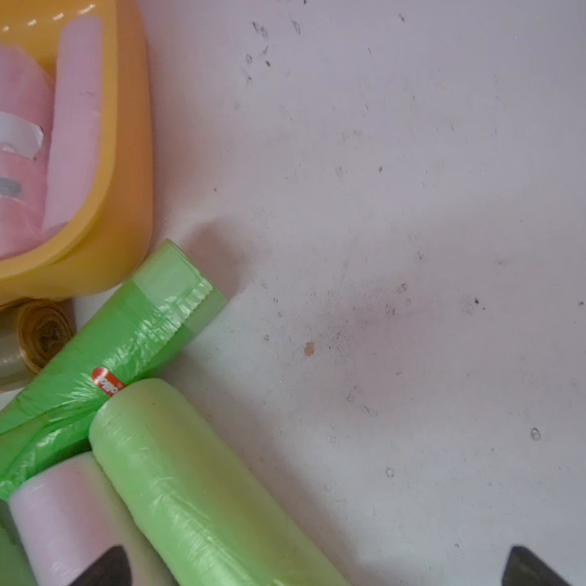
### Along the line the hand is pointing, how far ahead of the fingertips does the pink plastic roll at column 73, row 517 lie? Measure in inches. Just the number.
2.6

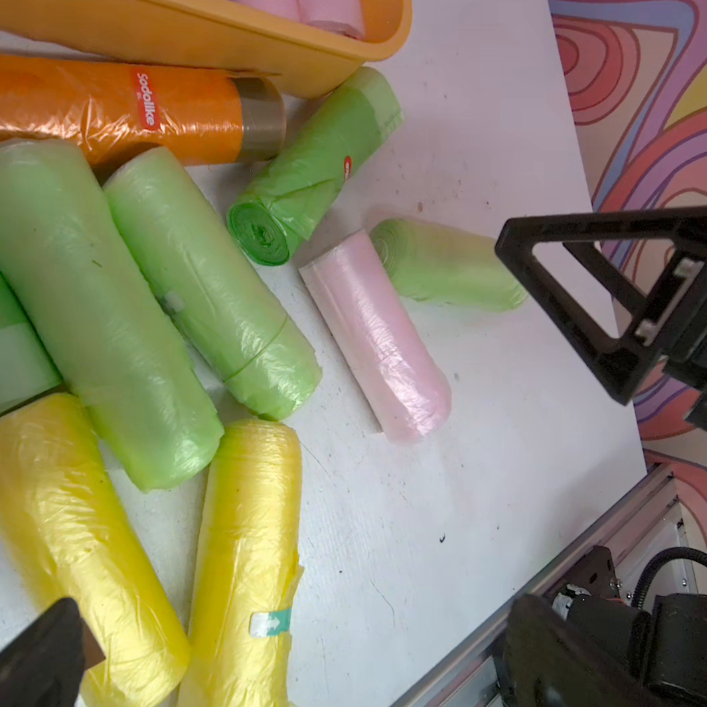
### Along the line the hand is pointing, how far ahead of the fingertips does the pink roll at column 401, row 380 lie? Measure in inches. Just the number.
7.3

